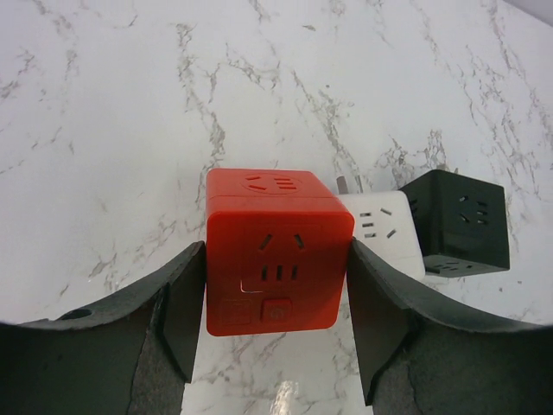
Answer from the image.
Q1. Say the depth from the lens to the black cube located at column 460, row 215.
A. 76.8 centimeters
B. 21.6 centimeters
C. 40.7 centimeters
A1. B.

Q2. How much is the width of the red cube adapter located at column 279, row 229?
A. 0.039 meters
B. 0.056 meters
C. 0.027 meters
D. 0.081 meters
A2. B.

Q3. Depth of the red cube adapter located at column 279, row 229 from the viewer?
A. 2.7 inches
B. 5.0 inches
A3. B.

